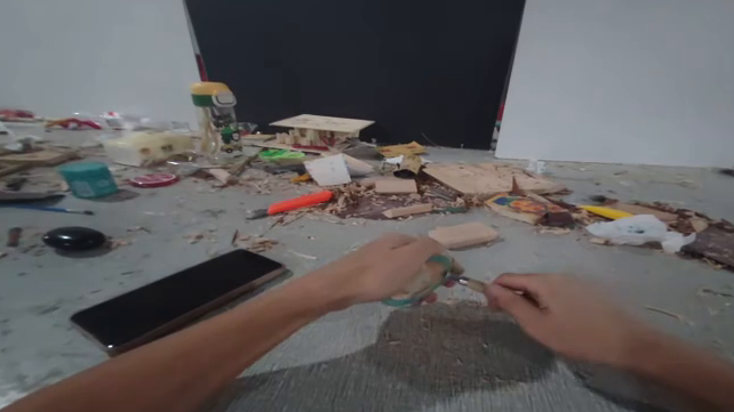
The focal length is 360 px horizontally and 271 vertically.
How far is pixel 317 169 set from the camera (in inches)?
27.93

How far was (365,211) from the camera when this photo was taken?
0.571 m

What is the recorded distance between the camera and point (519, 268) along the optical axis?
40.3 cm

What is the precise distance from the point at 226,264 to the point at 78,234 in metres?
0.195

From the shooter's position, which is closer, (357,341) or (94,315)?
(357,341)

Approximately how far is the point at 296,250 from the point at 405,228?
156 mm

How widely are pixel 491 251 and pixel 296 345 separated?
27.3cm

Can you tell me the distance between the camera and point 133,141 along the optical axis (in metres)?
0.781

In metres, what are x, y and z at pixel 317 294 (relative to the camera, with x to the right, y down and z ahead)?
(-0.031, 0.076, 0.236)

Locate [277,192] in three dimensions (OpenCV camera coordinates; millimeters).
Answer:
(-151, -29, 658)

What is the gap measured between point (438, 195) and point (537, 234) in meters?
0.199

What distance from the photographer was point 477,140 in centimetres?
153.5

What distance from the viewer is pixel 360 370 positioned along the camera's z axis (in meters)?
0.267

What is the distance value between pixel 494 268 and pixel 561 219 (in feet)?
0.661

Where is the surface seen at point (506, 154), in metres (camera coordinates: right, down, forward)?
(0.619, -0.300, 1.544)

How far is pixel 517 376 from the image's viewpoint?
0.827 ft

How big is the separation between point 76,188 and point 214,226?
0.873ft

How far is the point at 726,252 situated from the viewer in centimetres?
41.4

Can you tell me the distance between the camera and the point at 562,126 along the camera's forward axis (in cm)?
156.6
